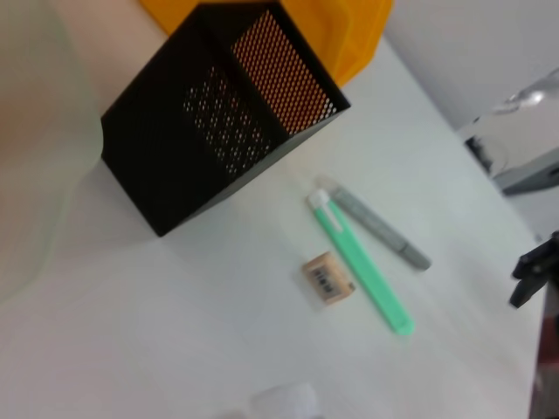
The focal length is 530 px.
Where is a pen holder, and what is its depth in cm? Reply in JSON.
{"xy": [217, 113], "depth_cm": 24.7}
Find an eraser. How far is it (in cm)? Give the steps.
Location: (328, 278)
Edges: (313, 258), (342, 299)
Size in pixels = √((342 − 313)² + (299 − 258)²) = 50 px
Real size ≈ 3.3 cm
Depth = focal length × real size ÷ size in pixels = 530 × 3.3 ÷ 50 = 35.0 cm
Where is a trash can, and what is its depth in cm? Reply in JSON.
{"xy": [341, 27], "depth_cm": 32.3}
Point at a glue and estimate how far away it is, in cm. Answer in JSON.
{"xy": [381, 229], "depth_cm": 44.5}
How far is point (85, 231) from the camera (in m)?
0.270
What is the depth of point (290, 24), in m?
0.290
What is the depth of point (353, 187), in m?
0.464
